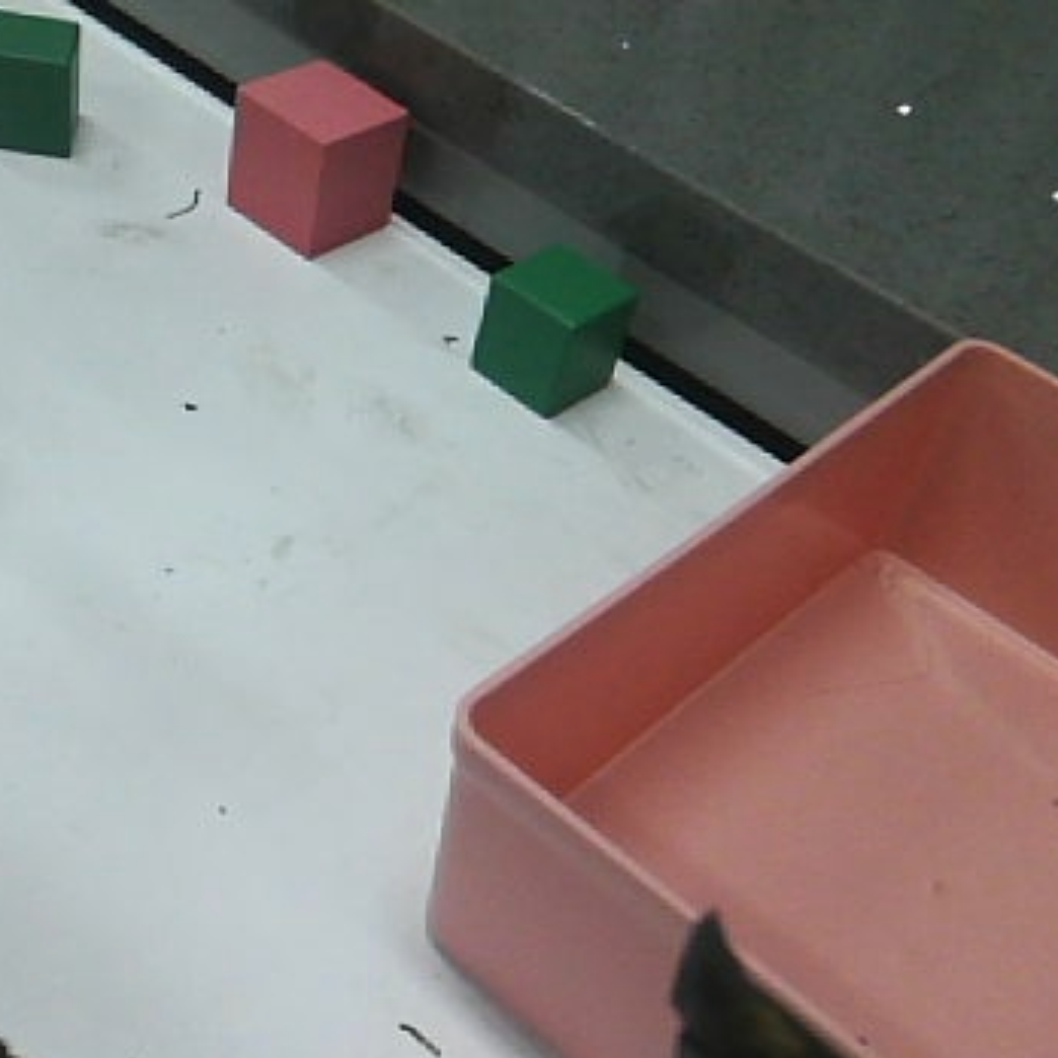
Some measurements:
[request] Tell me how far into the scene the pink cube at pixel x=314, y=138 sits, measured from the camera. Answer in inches. Leave out the unit.
[reply] 27.1
[request] Confirm or deny: the pink cube at pixel x=314, y=138 is wider than 1 inch. (yes/no)
[reply] yes
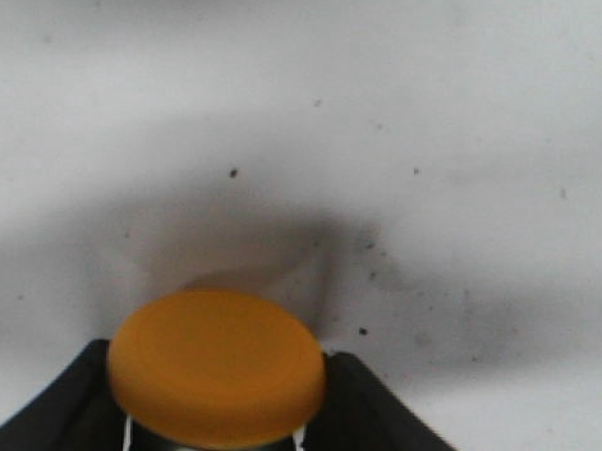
[request] Tell me how far into the scene the yellow cap at pixel x=215, y=369 sits, measured from the camera. Answer in inches. Leave out the unit.
[reply] 4.0
[request] Confirm or deny: the yellow cap at pixel x=215, y=369 is wider than 2.7 inches. (yes/no)
[reply] no
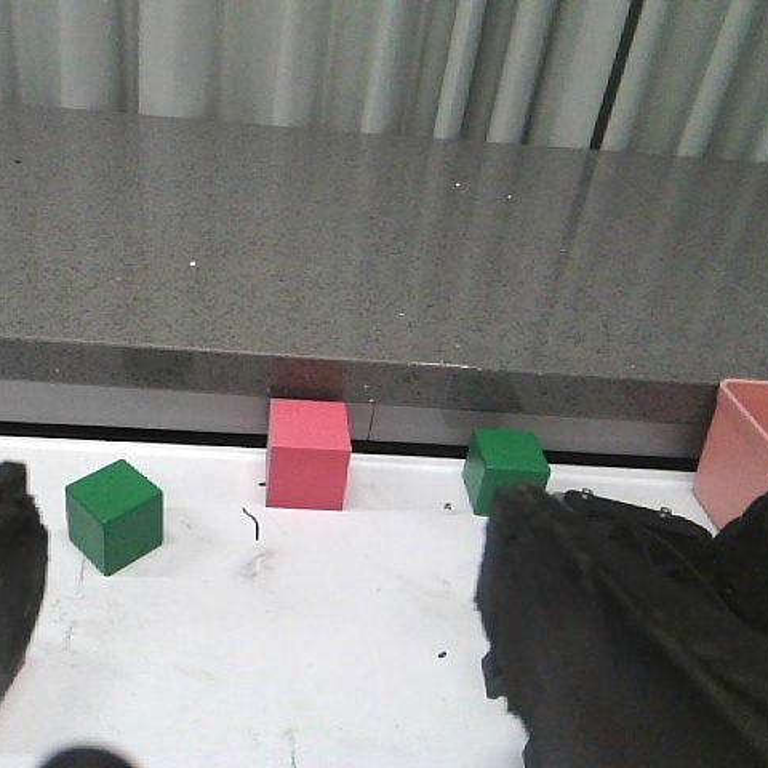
[request] Tell me how far into the scene the large salmon-pink plastic bin at pixel x=746, y=452 sits, measured from the camera. Answer in inches. Leave out the unit.
[reply] 22.6
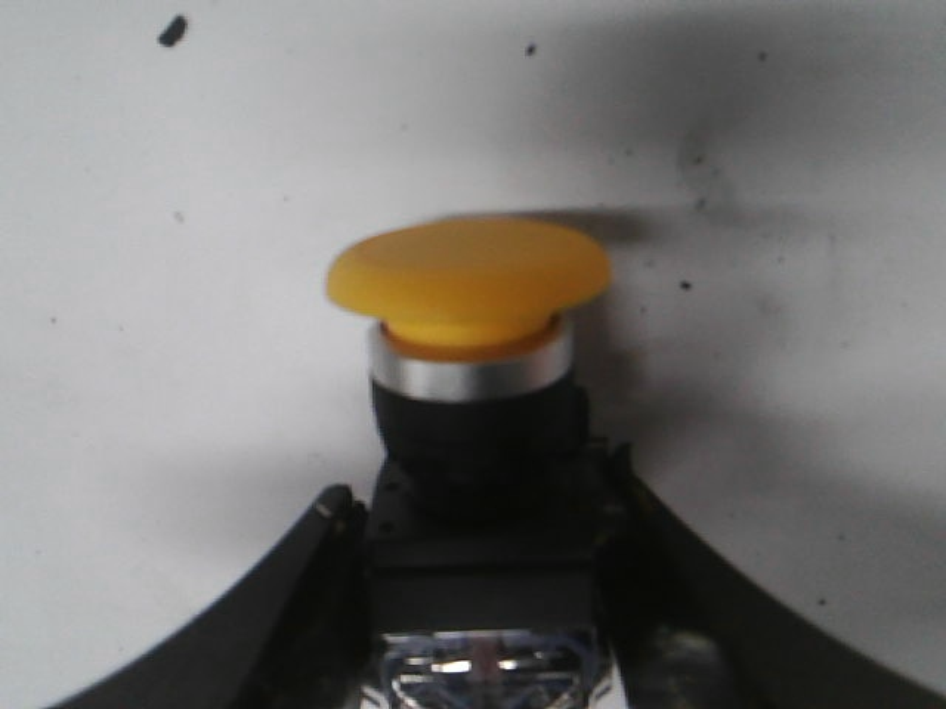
[request] Tell me how far into the scene the yellow cap at pixel x=458, y=284 sits, measured from the camera. Answer in inches. Leave out the unit.
[reply] 3.6
